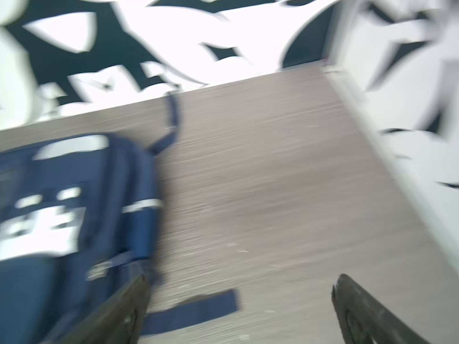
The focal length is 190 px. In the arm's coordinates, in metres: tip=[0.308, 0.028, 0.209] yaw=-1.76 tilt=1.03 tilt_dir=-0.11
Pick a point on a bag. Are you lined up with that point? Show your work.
Bag: pixel (67, 172)
Spot straight below the gripper: (262, 294)
Gap right in the image ≈ -0.298 m
Gap up in the image ≈ 0.158 m
Image right, in the arm's axes = (cos(yaw), sin(yaw)) = (cos(-1.76), sin(-1.76)) = (-0.188, -0.982)
Image up, in the arm's axes = (-sin(yaw), cos(yaw)) = (0.982, -0.188)
Move = gap right · image right + gap up · image up = -0.298 · (-0.188, -0.982) + 0.158 · (0.982, -0.188) = (0.211, 0.263) m
New position = tip + move = (0.308, 0.028) + (0.211, 0.263) = (0.519, 0.291) m
Length of the move = √(0.211² + 0.263²) = 0.337 m
Lined up (within 0.02 m)? 0.337 ≥ 0.02, so no
